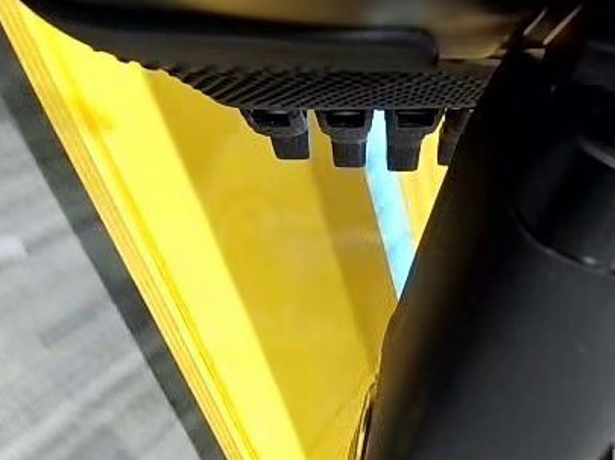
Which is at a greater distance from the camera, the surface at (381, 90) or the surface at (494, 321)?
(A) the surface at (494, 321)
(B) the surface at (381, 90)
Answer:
(B) the surface at (381, 90)
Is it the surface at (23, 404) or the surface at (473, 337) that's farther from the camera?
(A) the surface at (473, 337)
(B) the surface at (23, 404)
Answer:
(B) the surface at (23, 404)
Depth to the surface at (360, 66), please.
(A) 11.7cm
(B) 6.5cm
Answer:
(B) 6.5cm
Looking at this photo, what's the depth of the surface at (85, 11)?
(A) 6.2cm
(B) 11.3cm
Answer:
(A) 6.2cm
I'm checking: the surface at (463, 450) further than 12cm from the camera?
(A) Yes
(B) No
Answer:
(B) No
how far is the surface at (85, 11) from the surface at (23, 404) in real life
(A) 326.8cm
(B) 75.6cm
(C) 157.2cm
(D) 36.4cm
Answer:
(B) 75.6cm
